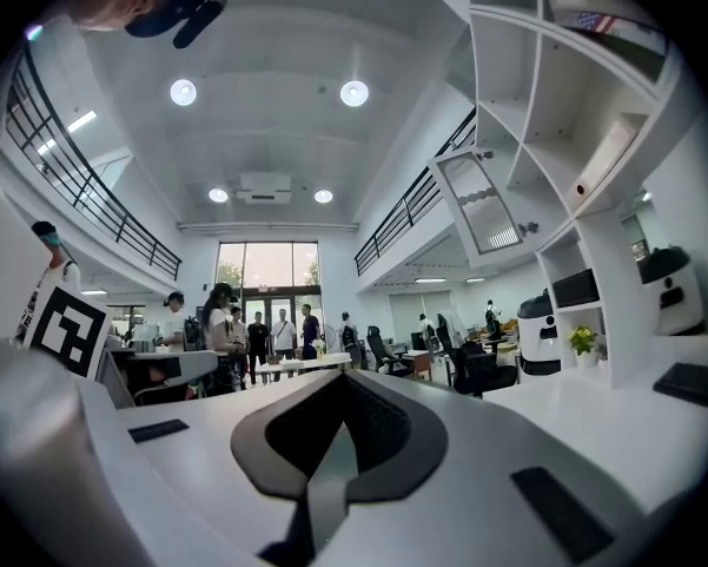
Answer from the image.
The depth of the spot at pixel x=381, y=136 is three hundred ninety-one centimetres.
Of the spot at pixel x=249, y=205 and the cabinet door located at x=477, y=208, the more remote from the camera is the spot at pixel x=249, y=205.
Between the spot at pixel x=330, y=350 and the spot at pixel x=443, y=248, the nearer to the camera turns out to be the spot at pixel x=443, y=248.
